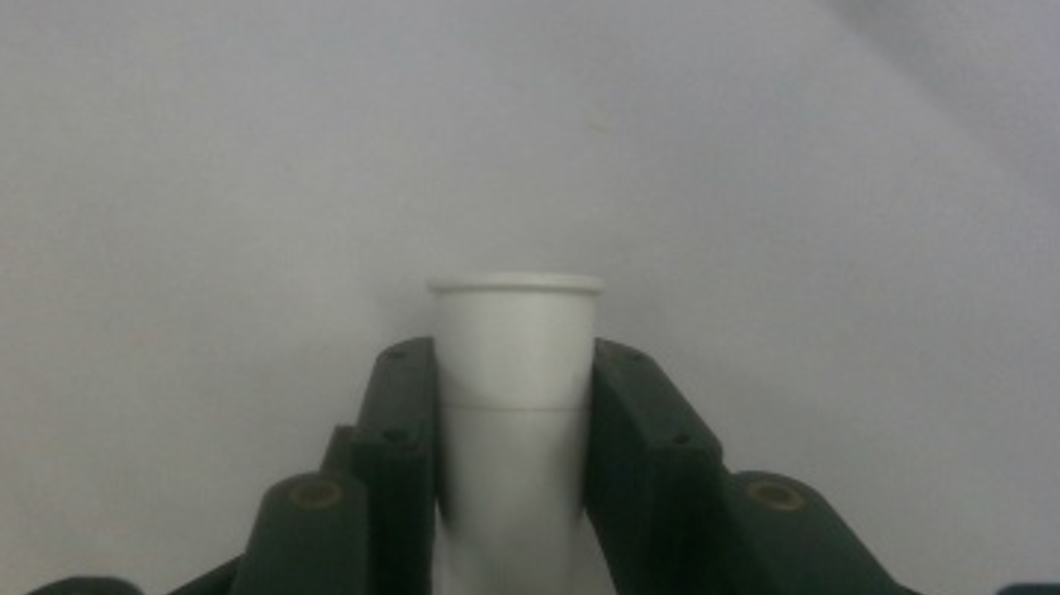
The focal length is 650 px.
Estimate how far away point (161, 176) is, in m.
0.127
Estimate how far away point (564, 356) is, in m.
0.075
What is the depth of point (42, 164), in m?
0.128
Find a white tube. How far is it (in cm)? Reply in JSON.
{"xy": [510, 318], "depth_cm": 7.3}
